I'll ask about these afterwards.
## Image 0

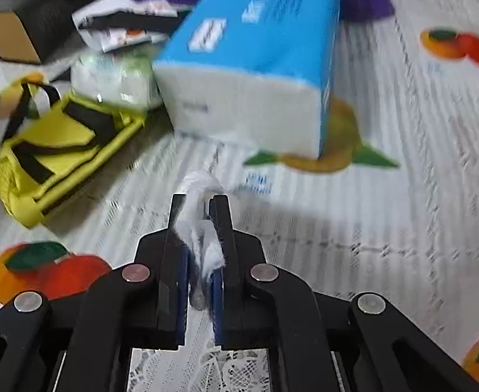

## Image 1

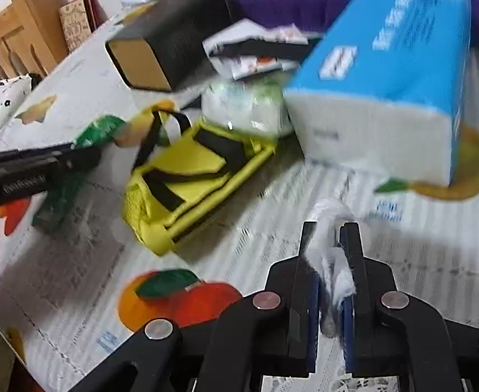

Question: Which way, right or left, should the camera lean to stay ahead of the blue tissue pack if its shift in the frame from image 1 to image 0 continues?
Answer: left

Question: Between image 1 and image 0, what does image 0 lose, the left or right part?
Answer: left

